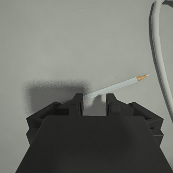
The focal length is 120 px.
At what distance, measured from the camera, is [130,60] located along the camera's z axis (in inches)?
5.42

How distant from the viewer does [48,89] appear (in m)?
0.161

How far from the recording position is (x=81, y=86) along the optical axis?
0.156 m

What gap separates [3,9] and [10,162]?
25.9 centimetres

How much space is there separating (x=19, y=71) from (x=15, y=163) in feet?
0.646

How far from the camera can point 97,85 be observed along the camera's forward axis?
0.155 meters

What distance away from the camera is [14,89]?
0.533ft

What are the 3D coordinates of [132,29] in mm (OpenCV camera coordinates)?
(47, -59, 123)

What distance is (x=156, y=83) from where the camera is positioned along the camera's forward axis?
0.150 metres

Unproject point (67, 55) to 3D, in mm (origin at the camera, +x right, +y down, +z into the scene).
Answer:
(-21, -36, 138)

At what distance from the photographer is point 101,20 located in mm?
120

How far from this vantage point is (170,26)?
11.9cm

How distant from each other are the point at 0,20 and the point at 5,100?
100 millimetres

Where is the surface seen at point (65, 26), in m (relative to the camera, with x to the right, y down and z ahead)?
(-0.021, -0.061, 0.125)

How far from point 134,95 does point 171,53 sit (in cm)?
6.4

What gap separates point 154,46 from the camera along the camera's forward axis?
12.5 cm
